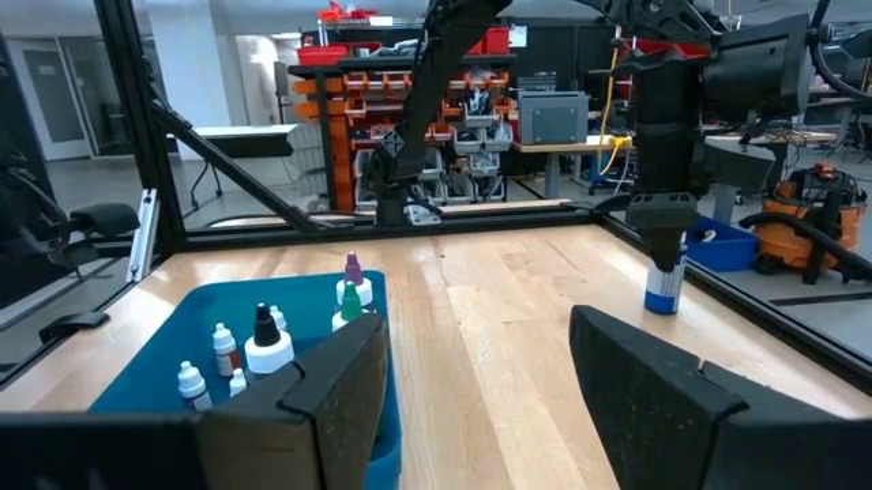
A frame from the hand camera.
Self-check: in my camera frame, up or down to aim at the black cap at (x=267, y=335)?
down
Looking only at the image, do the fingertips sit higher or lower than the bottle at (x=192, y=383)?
higher
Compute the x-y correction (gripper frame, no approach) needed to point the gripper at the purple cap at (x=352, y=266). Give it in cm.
7.6 centimetres to the left / 7.7 centimetres down
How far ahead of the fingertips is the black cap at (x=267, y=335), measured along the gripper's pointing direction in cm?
approximately 13.2 centimetres
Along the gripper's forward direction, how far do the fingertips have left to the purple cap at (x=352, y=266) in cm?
approximately 21.6 centimetres
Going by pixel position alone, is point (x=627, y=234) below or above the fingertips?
above
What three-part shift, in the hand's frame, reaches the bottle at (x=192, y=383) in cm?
19.5 centimetres to the left / 15.7 centimetres down / 17.8 centimetres forward
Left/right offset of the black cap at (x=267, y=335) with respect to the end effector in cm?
11.2 centimetres to the left
